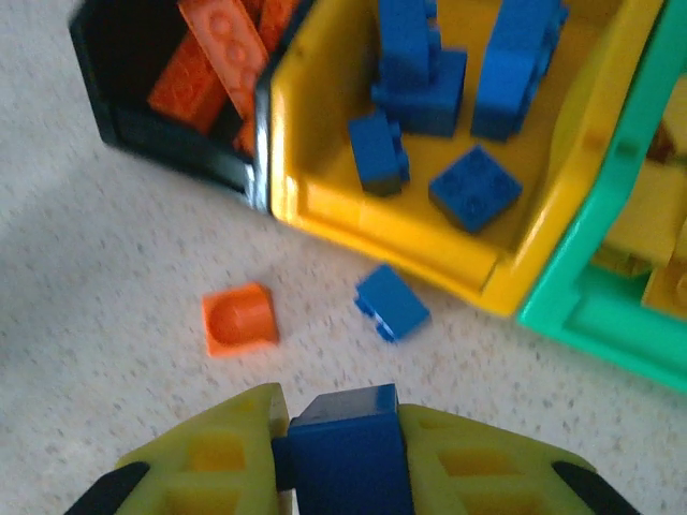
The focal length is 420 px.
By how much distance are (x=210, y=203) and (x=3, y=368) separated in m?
0.17

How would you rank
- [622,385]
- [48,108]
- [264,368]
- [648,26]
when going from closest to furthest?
[648,26] < [622,385] < [264,368] < [48,108]

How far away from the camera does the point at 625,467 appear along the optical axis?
0.586 ft

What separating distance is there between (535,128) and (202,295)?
7.93 inches

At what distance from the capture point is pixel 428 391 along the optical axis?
202 mm

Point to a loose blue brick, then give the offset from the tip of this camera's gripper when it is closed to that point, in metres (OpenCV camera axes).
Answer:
(392, 303), offset (0.019, -0.017, 0.092)

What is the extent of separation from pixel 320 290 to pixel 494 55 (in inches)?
5.32

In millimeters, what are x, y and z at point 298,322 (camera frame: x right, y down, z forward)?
(-25, 32, 224)

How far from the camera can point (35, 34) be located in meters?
0.32

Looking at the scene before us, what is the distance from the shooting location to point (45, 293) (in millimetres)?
263

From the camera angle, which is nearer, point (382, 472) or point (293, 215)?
point (382, 472)

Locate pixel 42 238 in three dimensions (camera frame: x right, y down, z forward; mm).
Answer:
(-199, -15, 274)

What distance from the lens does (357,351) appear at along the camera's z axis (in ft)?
0.70

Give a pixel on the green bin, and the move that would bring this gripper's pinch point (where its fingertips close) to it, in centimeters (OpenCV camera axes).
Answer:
[601, 311], offset (9.2, -1.6, 5.8)

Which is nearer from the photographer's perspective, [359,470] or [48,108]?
[359,470]

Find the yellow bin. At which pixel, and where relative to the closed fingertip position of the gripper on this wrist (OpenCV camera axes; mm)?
[281, 140], offset (-28, -86, 83)

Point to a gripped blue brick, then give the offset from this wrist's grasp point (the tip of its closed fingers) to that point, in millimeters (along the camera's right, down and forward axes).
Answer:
(349, 456), offset (-1, -4, -27)

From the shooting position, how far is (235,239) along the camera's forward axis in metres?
0.24

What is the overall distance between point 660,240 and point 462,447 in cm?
14.5

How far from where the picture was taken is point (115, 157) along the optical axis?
0.28 meters

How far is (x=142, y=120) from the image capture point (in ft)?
0.74
